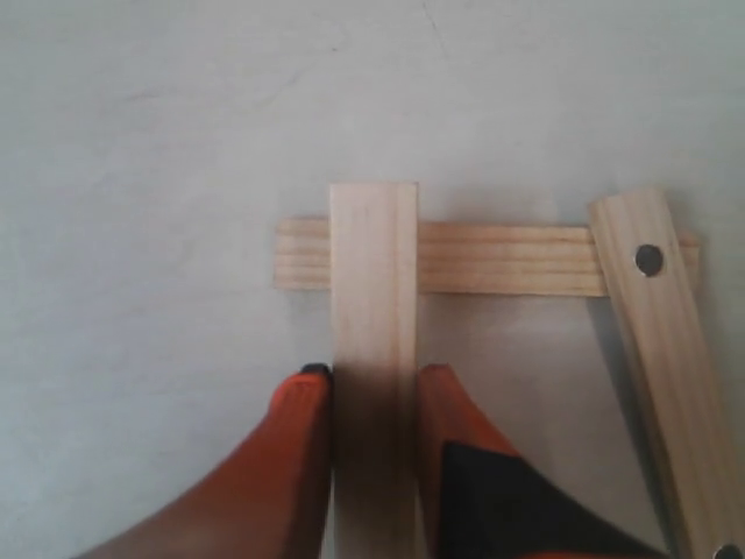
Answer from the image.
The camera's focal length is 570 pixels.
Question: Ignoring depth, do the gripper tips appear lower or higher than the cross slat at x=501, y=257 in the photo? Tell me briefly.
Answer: The gripper tips are lower in the photo.

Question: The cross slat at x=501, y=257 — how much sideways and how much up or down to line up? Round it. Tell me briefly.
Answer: Roughly 3 cm to the right and 2 cm up.

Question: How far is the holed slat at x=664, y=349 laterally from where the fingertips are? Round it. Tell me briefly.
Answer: About 7 cm to the right, I think.

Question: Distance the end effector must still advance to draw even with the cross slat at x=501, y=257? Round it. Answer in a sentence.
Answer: I'd say 3 cm.

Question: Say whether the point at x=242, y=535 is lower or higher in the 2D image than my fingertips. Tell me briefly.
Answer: In the 2D image, the point at x=242, y=535 appears lower than the fingertips.

